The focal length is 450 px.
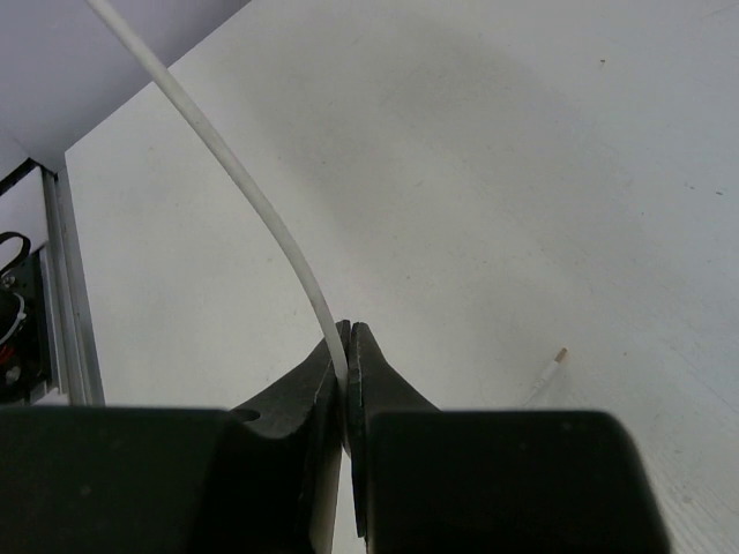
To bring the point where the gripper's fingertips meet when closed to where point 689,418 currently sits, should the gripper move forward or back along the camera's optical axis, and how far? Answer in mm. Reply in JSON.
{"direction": "forward", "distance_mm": 95}

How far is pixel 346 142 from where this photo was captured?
44.9cm

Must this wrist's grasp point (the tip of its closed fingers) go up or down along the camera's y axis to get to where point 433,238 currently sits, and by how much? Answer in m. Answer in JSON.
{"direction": "up", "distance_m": 0.053}

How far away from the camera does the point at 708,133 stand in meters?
0.310

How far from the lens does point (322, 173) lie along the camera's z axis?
0.442m

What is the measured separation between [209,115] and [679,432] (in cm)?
57.7

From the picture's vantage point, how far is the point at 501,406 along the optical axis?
284mm

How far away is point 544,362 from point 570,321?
0.033 meters

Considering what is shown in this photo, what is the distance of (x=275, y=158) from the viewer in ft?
1.576

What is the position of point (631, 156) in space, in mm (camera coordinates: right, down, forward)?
(189, -93, 325)

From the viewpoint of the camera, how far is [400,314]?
1.120 feet

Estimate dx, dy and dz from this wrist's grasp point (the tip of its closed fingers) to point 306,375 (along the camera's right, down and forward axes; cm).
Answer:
(-0.7, 0.3, -5.2)

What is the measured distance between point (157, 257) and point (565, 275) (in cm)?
40.3

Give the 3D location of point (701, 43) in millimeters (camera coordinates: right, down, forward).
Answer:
(254, -185, 343)

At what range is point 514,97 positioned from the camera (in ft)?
1.285

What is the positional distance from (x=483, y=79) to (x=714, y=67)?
0.572 ft

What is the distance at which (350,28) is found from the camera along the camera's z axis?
0.537m

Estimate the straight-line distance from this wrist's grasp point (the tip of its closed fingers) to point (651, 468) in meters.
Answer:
0.201

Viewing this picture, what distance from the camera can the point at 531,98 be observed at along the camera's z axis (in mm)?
383

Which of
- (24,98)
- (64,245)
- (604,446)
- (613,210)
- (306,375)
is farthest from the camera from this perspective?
(24,98)

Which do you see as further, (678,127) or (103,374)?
(103,374)

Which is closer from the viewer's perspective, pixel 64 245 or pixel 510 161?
pixel 510 161

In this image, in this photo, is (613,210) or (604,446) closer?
(604,446)

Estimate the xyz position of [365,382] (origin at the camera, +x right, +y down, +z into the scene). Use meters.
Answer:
(-0.001, 0.020, 0.093)

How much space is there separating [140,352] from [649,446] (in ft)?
1.371

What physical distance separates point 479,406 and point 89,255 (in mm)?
490

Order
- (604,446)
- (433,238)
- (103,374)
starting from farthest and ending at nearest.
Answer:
(103,374) > (433,238) > (604,446)
